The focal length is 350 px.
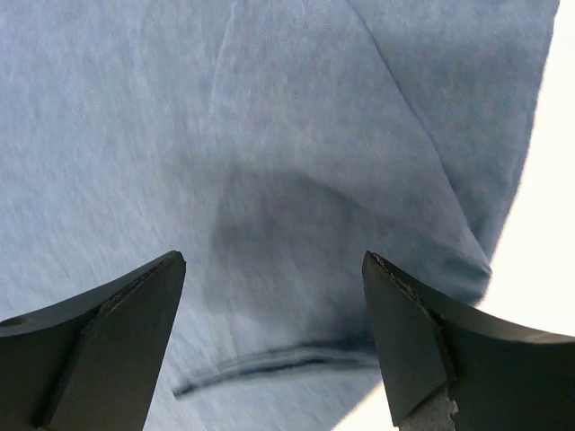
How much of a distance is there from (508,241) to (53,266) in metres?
0.259

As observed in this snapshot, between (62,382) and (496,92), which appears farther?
(496,92)

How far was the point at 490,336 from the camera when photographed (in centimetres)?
6.3

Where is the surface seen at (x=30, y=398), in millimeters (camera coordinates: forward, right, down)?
(62, -46, 32)

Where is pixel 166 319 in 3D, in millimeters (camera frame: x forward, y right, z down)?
(127, -44, 35)

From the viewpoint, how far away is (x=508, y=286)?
0.533ft

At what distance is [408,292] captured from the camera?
0.325 feet

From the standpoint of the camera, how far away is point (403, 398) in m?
0.098

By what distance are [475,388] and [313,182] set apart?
112 mm

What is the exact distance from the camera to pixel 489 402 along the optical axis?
60mm

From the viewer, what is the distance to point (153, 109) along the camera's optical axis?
16.4 centimetres

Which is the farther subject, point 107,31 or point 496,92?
point 107,31

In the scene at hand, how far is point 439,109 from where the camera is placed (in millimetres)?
137

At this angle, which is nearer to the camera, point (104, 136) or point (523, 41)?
point (523, 41)

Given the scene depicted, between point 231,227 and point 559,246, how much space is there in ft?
0.490

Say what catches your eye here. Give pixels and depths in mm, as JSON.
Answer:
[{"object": "cloth", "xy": [269, 135], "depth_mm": 156}]

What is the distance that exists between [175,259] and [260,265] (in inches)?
2.36

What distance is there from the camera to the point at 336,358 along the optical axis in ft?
0.671
